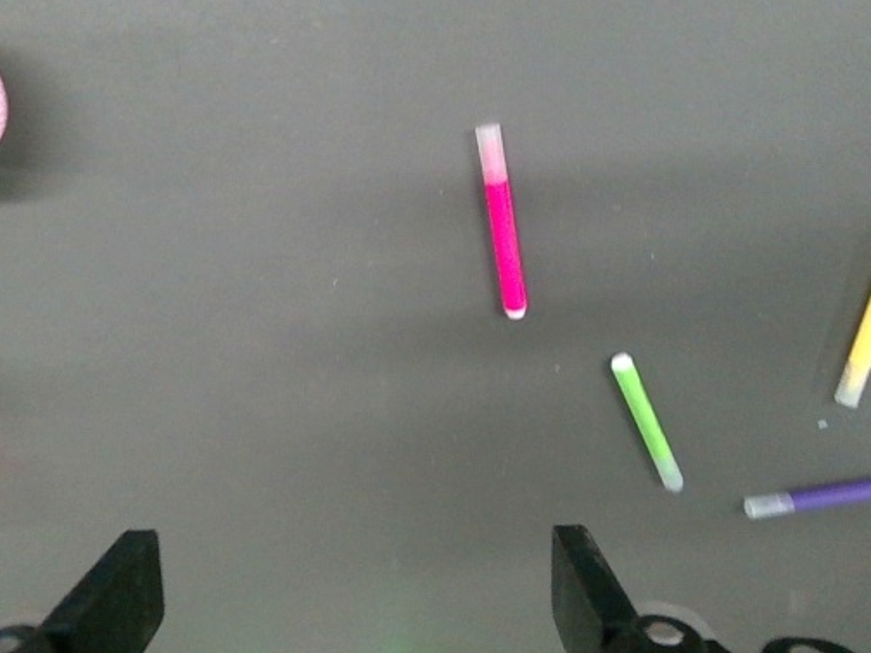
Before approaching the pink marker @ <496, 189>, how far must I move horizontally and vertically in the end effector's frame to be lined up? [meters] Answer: You'd move 0.071 meters right and 0.121 meters up.
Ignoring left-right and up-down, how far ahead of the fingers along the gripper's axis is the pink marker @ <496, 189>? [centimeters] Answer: Approx. 27.6 centimeters.
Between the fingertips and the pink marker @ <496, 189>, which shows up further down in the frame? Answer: In the frame, the fingertips appear further down.
